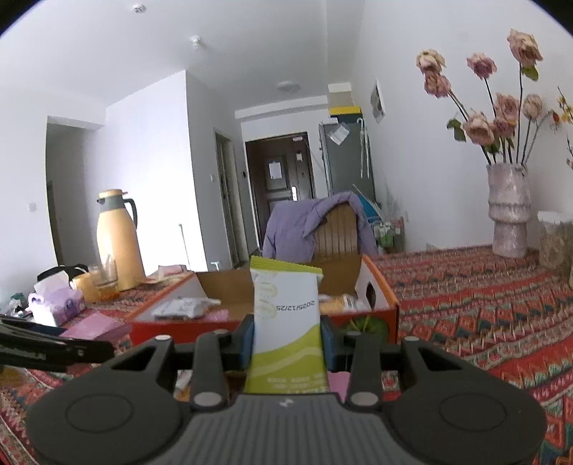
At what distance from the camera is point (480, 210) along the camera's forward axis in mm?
832

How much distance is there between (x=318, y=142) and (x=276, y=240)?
3.77m

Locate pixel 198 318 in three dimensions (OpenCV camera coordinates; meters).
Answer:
(-0.110, 0.074, 0.312)

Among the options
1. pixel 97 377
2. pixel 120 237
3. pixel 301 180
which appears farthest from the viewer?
pixel 301 180

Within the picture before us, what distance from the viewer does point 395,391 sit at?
0.696 ft

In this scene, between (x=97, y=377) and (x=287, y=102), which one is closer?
(x=97, y=377)

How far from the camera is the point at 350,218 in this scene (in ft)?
4.04

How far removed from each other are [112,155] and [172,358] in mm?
3727

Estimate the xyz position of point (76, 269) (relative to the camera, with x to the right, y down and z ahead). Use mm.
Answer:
(-1822, 94, 1766)

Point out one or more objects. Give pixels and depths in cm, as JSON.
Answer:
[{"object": "box", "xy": [390, 315], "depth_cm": 24.4}, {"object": "green-and-white snack packet", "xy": [287, 322], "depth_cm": 11.8}]

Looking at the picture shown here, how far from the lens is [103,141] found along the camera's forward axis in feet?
8.82

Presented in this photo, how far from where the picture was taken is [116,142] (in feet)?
8.80

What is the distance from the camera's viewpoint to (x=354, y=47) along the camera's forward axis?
217.4 centimetres

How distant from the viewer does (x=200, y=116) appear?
113.66 inches

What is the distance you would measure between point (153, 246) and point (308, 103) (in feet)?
11.05

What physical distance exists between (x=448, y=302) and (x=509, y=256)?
336 mm

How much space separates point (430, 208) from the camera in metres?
1.37
